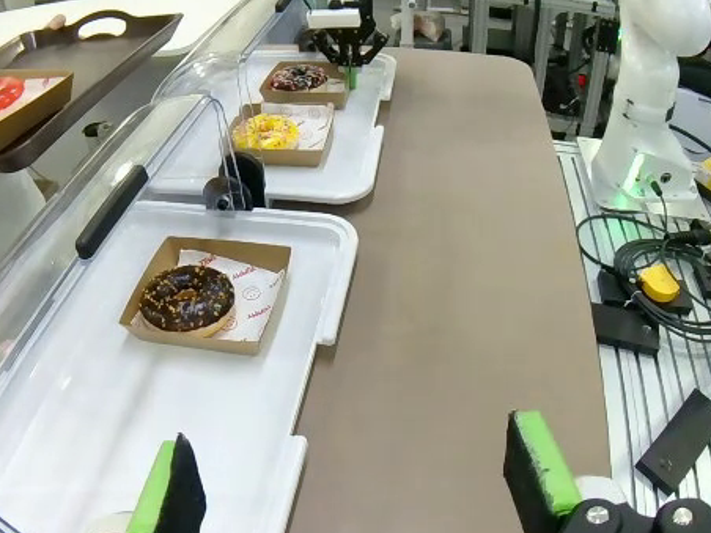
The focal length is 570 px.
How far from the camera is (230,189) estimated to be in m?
0.61

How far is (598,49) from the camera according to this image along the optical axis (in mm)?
2327

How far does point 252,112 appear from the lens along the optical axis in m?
0.82

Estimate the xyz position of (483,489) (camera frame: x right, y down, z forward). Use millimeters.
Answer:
(104, 176, 422)

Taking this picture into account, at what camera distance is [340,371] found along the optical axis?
0.51 m

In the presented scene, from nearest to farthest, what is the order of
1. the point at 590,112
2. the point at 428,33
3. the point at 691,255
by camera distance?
the point at 691,255 → the point at 590,112 → the point at 428,33

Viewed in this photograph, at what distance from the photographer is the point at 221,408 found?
468 mm

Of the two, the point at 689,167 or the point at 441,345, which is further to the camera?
the point at 689,167

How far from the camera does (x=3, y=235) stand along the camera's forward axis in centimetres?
73.3

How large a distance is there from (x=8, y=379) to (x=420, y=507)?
1.009 feet

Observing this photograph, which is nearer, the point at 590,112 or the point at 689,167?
the point at 689,167

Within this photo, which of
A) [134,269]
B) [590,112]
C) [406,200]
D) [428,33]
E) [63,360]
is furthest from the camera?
[428,33]

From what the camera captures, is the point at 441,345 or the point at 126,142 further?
the point at 441,345

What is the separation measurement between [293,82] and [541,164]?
40.3cm

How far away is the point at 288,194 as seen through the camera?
2.175ft

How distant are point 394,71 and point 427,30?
6.491ft

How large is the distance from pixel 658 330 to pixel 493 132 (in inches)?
14.73

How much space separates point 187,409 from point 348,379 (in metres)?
0.14

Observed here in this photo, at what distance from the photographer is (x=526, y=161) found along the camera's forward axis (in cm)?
76.9

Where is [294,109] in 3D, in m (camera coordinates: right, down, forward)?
(-0.088, -0.236, 0.828)

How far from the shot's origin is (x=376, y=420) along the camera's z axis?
469mm

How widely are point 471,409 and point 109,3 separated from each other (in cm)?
167.5

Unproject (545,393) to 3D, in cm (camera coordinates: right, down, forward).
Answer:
(17.3, 11.4, 48.9)
